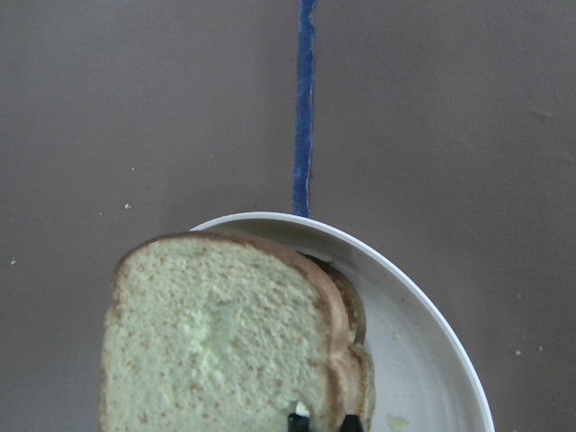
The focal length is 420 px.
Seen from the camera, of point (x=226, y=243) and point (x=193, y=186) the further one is point (x=193, y=186).
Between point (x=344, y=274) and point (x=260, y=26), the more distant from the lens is point (x=260, y=26).
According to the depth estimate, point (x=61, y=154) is 30 cm from the camera.
